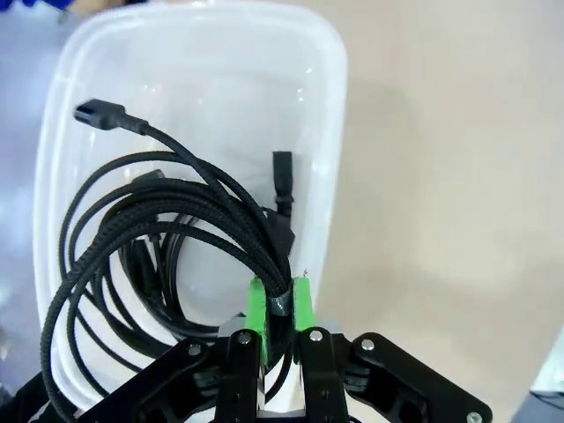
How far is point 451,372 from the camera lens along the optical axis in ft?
0.97

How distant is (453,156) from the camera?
270mm

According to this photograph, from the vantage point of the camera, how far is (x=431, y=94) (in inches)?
10.44

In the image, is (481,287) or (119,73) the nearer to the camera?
(119,73)

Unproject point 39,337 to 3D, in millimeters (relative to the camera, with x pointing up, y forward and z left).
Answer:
(-725, 1432, 1459)

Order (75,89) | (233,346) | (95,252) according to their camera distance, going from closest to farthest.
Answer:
(233,346)
(95,252)
(75,89)

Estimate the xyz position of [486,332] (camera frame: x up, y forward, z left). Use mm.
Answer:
(-128, 286, -227)

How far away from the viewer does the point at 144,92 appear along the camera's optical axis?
276 millimetres

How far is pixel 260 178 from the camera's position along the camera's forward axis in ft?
0.93

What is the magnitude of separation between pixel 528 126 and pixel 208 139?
33.0 cm

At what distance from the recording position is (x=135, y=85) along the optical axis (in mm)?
267

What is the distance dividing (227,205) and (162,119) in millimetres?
200

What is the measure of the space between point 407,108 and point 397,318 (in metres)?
0.20

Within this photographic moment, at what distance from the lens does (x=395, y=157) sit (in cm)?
27.6

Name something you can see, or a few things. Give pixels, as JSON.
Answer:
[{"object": "coiled black braided cable", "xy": [270, 259]}]

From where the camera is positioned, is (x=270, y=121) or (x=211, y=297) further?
(x=211, y=297)

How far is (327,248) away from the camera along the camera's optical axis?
292 millimetres

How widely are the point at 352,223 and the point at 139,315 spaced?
9.39 inches
